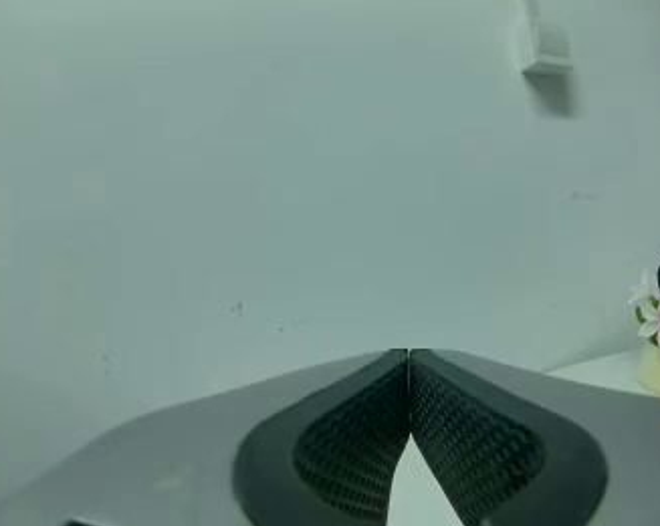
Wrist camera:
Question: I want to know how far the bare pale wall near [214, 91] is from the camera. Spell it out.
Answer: thirty-eight centimetres

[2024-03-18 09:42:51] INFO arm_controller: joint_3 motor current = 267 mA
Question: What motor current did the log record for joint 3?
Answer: The log recorded a motor current of 267 mA for joint 3.

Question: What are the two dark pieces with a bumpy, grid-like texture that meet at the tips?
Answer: They are the fingers of my gripper.

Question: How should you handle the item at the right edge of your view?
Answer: Gently, without crushing the petals.

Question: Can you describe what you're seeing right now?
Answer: My dark, textured gripper fingers are in front of a mostly bare, pale wall with a few small marks, with a small white fixture at the upper right and some flowers in a pale yellow container at the right edge.

